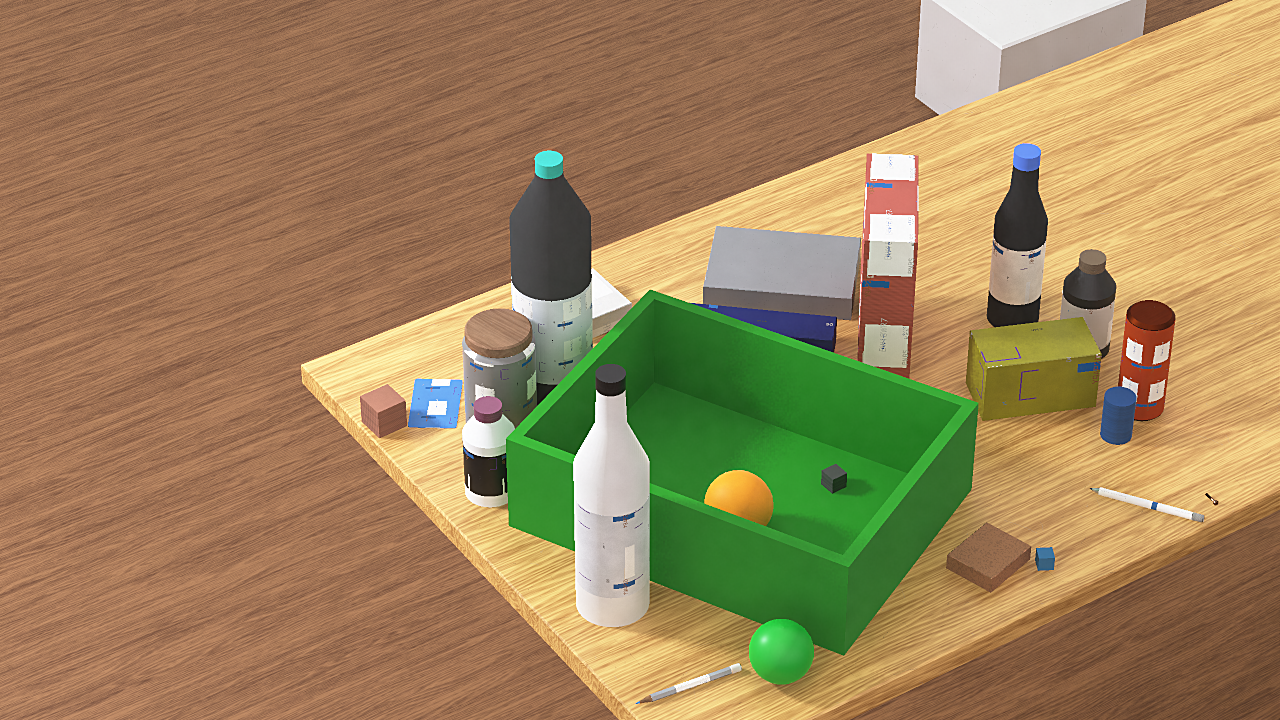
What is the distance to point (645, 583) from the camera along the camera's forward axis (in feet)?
10.665

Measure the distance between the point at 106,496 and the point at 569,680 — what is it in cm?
76.7

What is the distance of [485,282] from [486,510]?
1.569 meters

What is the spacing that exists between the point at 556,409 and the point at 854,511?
0.337 metres

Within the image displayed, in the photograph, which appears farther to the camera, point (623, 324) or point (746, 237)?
point (746, 237)

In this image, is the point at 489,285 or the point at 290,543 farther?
the point at 489,285

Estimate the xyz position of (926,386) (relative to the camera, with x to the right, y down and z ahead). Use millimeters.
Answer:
(304, 28, 3378)

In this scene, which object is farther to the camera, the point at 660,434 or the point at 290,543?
the point at 290,543

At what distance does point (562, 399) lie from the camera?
3.371 m

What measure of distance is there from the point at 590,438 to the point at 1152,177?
105.1 cm

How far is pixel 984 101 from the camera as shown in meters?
4.027

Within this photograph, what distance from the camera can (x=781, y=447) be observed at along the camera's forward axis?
11.424 ft

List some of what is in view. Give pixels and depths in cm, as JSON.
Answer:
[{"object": "box", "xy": [888, 262], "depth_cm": 345.7}]

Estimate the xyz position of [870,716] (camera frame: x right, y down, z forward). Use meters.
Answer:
(0.303, 0.469, 4.191)

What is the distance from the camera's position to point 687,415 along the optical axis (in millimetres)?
3526

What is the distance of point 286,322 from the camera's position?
4.866 meters

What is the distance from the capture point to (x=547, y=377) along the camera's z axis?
3505mm

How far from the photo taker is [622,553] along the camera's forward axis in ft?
10.498
